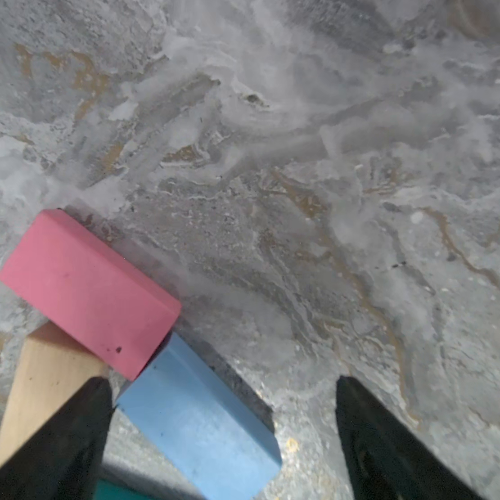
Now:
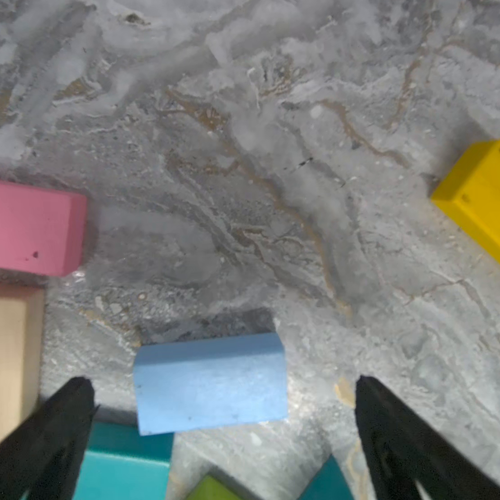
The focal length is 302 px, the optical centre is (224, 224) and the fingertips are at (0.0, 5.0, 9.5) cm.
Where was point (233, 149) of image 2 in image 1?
[328, 239]
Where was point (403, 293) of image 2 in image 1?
[479, 418]
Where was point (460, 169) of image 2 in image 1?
out of view
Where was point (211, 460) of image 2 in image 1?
out of view
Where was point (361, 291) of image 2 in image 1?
[435, 407]
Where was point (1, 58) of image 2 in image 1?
[120, 114]
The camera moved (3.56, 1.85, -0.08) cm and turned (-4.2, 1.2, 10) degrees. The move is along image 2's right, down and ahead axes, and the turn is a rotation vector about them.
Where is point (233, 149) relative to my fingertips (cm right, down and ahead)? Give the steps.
Match in image 1: (328, 239)
Lens distortion: small
Corrected for the turn = (328, 239) rotated by (4.2, -1.2, -10) degrees = (320, 199)
Parallax in x = 320 - 233 = 87 px
Pixels from centre = 320 - 224 = 96 px
Depth = (focal length * move right - pixels from centre * move ahead) / parallax = (302 * 3.56 - 96 * (-0.08)) / 87 = (1075.12 - (-7.68)) / 87 = 1082.8 / 87 = 12.4 cm
Right of the camera ~ 0.4 cm
Down from the camera ~ -2.9 cm
Offset = (right, down, depth) - fingertips = (0.4, -2.9, 12.4) - (0.0, 5.0, 9.5) = (0.4, -7.9, 2.9) cm
Between the fingers? no
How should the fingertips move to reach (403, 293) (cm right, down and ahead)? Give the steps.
Match in image 1: (479, 418)
Lens distortion: small
Corrected for the turn = (479, 418) rotated by (4.2, -1.2, -10) degrees = (485, 342)
Parallax in x = 485 - 403 = 82 px
Pixels from centre = 485 - 224 = 261 px
Depth = (focal length * move right - pixels from centre * move ahead) / parallax = (302 * 3.56 - 261 * (-0.08)) / 82 = (1075.12 - (-20.88)) / 82 = 1096 / 82 = 13.4 cm
Right of the camera ~ 8.0 cm
Down from the camera ~ 2.9 cm
Offset = (right, down, depth) - fingertips = (8.0, 2.9, 13.4) - (0.0, 5.0, 9.5) = (8.0, -2.1, 3.9) cm
Between the fingers? no
